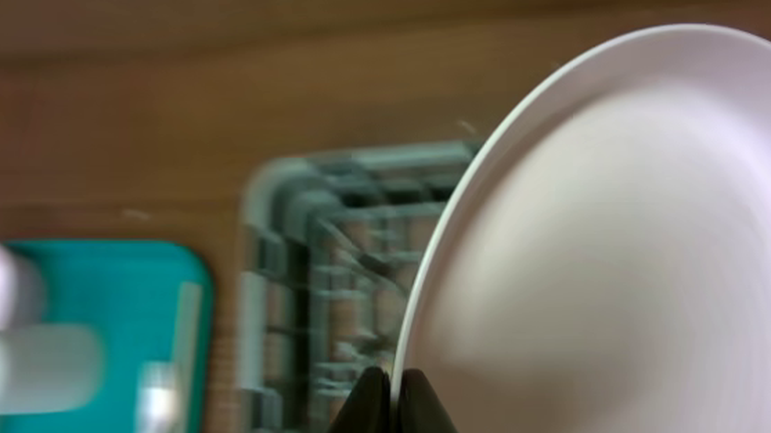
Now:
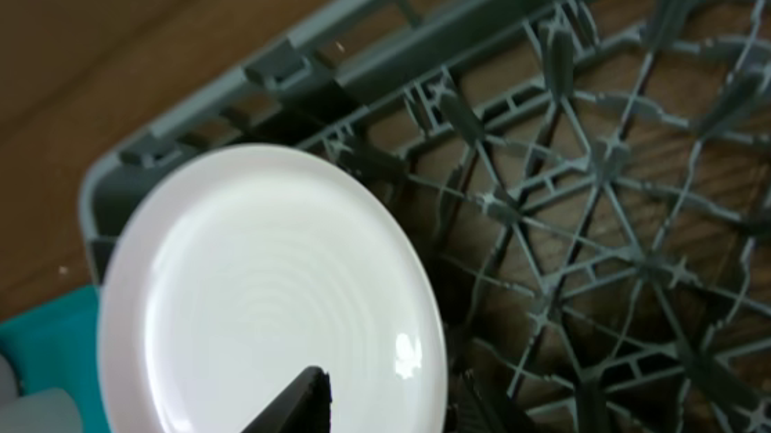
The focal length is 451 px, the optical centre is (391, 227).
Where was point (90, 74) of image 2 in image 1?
[241, 48]
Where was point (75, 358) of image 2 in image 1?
[120, 303]
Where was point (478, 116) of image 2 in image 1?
hidden
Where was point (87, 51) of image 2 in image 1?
[253, 32]
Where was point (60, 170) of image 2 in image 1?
[172, 120]
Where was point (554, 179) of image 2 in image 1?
hidden
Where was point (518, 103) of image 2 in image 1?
hidden
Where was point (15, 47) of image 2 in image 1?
[198, 5]
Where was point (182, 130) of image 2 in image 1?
[383, 171]
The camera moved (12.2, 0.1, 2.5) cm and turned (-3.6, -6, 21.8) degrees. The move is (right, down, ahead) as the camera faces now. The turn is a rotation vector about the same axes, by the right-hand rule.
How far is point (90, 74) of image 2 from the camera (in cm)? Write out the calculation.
In image 1: (241, 48)
Lens distortion: small
With the camera's turn undone = (241, 48) rotated by (3.6, 6, -21.8) degrees = (229, 82)
Disparity in x = 229 − 90 = 139 px
Pixels from centre = 229 − 391 = -162 px
Depth = (focal length × move right − pixels from centre × move ahead) / disparity = (451 × 12.2 − (-162) × 2.5) / 139 = (5502.2 − (-405)) / 139 = 5907.2 / 139 = 42.5 cm
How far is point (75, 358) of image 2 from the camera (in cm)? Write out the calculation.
In image 1: (120, 303)
Lens distortion: small
With the camera's turn undone = (120, 303) rotated by (3.6, 6, -21.8) degrees = (221, 352)
Disparity in x = 221 − 75 = 146 px
Pixels from centre = 221 − 391 = -170 px
Depth = (focal length × move right − pixels from centre × move ahead) / disparity = (451 × 12.2 − (-170) × 2.5) / 146 = (5502.2 − (-425)) / 146 = 5927.2 / 146 = 40.6 cm
